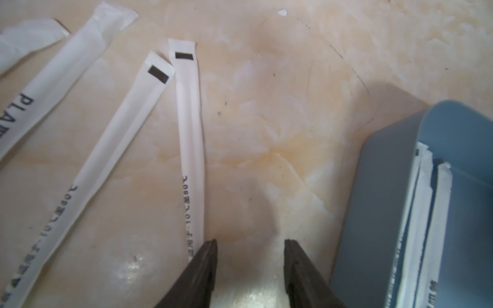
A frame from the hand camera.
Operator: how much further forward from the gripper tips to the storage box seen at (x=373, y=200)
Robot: Approximately 0.6 in.
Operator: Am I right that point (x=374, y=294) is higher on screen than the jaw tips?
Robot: No.
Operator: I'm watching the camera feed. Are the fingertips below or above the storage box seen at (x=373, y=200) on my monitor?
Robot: In the 2D image, the fingertips are below the storage box seen at (x=373, y=200).
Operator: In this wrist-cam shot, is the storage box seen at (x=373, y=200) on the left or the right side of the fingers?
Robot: Easy: right.
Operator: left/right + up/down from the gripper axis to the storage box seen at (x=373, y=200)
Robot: The gripper should go 2.8 in right and 0.8 in up.
